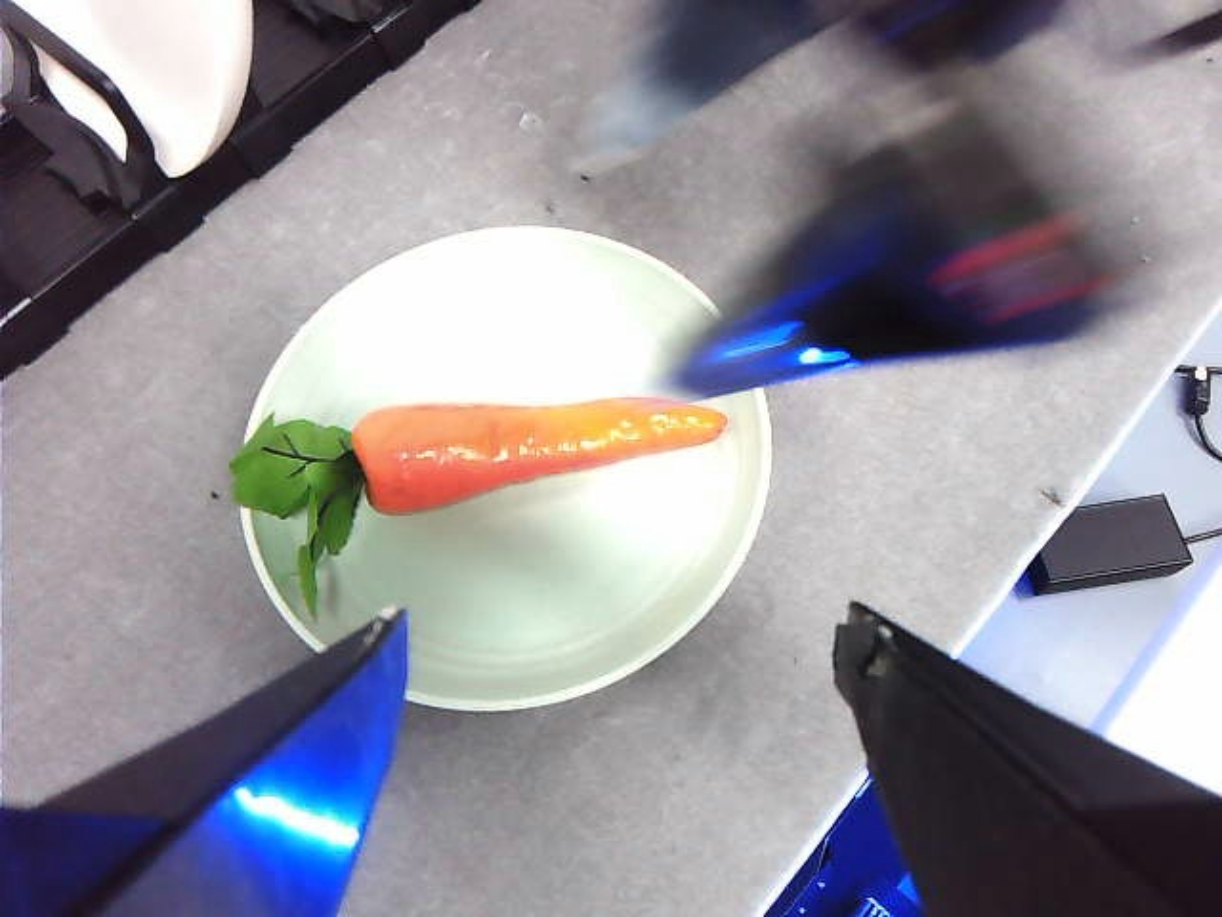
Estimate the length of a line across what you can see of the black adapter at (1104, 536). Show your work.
Real size ≈ 9.9 cm
Edges: (1100, 505), (1112, 582)
Apparent size = √((1112 − 1100)² + (582 − 505)²) = 78 px
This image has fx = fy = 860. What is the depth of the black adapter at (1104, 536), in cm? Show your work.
Depth = focal length × real size / apparent size = 860 × 9.9 / 78 = 109.2 cm
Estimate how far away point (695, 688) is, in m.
0.314
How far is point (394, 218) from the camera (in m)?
0.410
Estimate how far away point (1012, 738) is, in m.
0.089
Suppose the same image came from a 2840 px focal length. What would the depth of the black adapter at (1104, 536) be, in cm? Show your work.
Depth = focal length × real size / apparent size = 2840 × 9.9 / 78 = 360.5 cm
